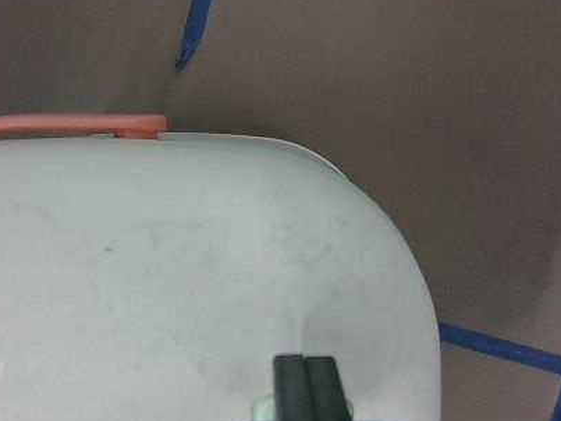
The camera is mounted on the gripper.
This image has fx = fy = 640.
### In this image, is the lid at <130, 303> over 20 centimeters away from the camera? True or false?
False

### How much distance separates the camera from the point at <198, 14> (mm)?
Maybe 334 millimeters.

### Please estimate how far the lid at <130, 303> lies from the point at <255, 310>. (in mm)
About 32 millimeters.

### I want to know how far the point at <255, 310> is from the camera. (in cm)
It's 16.4 centimeters away.

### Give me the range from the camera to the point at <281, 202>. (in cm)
It's roughly 16.6 centimeters from the lens.

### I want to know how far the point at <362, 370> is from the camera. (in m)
I'd say 0.168 meters.

